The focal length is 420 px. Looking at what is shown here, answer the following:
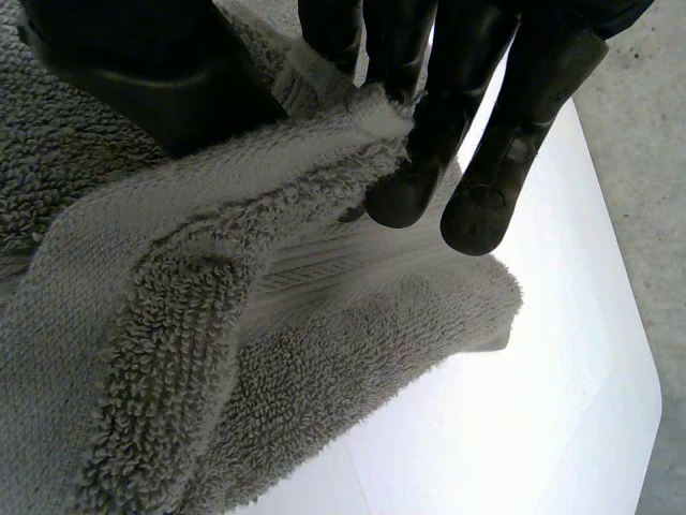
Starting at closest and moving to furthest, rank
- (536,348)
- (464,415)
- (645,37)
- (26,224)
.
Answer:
(26,224) < (464,415) < (536,348) < (645,37)

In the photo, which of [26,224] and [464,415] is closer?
[26,224]

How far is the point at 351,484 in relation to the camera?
16.6cm

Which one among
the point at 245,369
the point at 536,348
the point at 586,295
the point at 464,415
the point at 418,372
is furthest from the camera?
the point at 586,295

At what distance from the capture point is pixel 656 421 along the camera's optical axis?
51.0 centimetres

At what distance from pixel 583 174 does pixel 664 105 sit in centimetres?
12.0

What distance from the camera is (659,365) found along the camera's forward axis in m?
0.558

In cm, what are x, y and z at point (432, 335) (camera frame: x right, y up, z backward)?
(3.8, -3.3, -17.1)

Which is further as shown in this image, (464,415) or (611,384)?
(611,384)

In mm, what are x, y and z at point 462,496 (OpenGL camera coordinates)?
(63, -123, -213)

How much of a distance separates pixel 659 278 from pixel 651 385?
0.446 ft

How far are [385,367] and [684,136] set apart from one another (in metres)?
0.546

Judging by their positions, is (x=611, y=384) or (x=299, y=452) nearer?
(x=299, y=452)

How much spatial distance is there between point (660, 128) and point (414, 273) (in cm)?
49.7

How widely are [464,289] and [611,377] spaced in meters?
0.314

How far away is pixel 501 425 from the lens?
0.251 metres

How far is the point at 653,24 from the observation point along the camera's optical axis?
1.605ft

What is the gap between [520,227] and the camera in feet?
1.085

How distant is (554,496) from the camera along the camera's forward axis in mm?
282

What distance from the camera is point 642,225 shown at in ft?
1.766

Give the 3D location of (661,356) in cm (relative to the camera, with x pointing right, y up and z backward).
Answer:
(42.9, -13.7, -55.6)

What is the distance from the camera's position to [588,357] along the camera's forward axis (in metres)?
0.378

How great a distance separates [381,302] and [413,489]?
8.9cm
